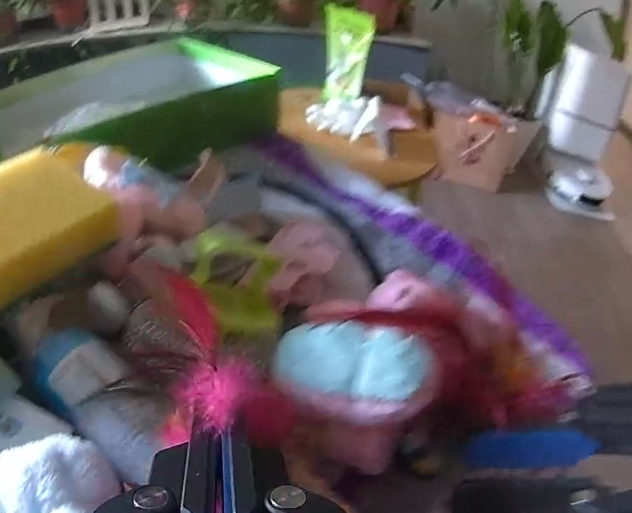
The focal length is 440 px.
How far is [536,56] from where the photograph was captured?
3.934ft

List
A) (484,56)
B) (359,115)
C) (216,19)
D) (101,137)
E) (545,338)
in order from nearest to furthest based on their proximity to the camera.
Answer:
1. (545,338)
2. (101,137)
3. (359,115)
4. (216,19)
5. (484,56)

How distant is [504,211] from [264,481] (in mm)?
1506

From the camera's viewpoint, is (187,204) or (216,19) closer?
(187,204)

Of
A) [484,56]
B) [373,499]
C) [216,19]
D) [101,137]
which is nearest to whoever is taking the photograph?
[373,499]

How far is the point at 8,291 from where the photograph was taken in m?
0.146

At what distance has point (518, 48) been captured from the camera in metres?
1.293

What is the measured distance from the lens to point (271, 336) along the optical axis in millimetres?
206

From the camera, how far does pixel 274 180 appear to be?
0.393m

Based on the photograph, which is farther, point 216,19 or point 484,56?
point 484,56

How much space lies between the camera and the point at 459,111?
1.375m

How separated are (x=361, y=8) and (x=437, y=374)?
1.468 m

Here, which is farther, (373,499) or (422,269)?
(422,269)

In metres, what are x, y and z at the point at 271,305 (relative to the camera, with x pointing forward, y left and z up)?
(0.224, 0.023, -0.025)

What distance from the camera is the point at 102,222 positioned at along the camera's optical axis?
0.185 m

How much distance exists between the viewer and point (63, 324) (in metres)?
0.182

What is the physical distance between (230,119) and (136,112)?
102 millimetres

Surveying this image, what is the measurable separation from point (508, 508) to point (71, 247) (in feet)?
0.669

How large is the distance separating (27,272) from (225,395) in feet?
0.347

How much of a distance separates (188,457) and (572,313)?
1277 mm

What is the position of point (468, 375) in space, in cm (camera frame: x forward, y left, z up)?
(17.7, -6.7, -4.9)

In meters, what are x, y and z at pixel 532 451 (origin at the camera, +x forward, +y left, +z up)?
(0.157, -0.095, -0.077)

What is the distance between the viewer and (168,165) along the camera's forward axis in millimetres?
387
